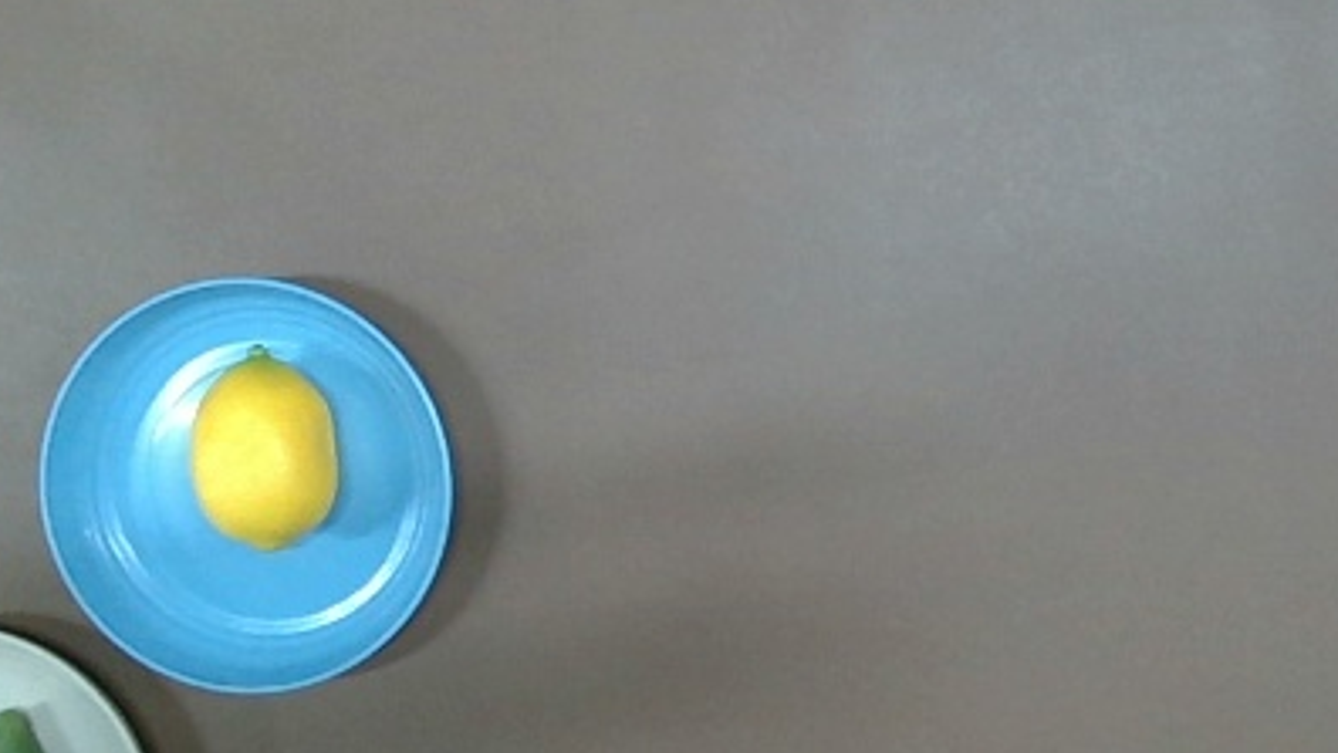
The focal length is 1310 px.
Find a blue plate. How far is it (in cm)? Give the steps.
Location: (231, 619)
Opposite edges: (42, 486), (454, 486)
Apparent size = 454 − 42 = 412 px
Actual size ≈ 19.7 cm
Distance = focal length × actual size / apparent size = 1310 × 19.7 / 412 = 62.6 cm
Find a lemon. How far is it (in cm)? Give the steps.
Location: (261, 433)
Opposite edges: (263, 349), (263, 548)
Apparent size = 548 − 349 = 199 px
Actual size ≈ 9.1 cm
Distance = focal length × actual size / apparent size = 1310 × 9.1 / 199 = 59.9 cm
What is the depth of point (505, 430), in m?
0.636
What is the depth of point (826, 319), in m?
0.628
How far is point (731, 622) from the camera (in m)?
0.637
